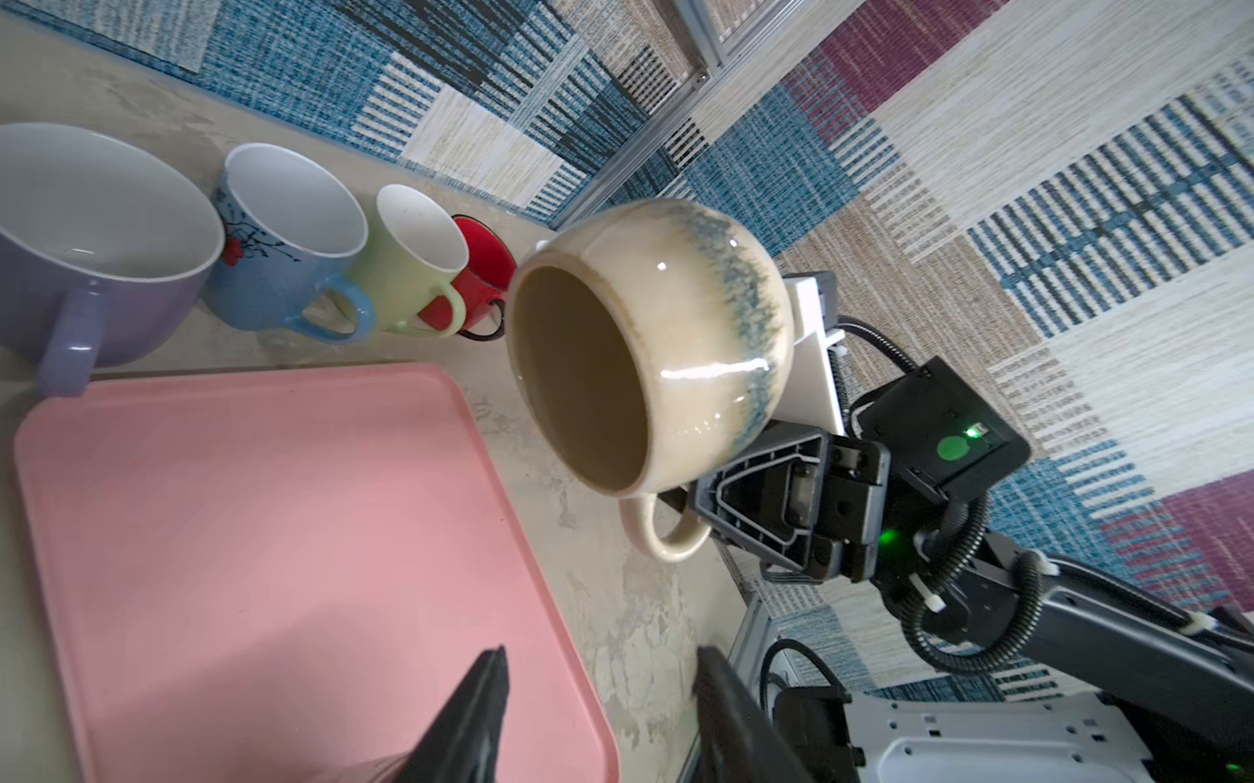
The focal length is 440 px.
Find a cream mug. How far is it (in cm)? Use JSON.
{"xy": [650, 311], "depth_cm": 12.4}
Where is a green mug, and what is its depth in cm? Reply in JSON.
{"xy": [394, 286], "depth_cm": 35.7}
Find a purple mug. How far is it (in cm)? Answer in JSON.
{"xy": [119, 300], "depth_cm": 20.7}
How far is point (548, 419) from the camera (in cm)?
18.4
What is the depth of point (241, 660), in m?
0.231
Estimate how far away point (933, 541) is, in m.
0.261
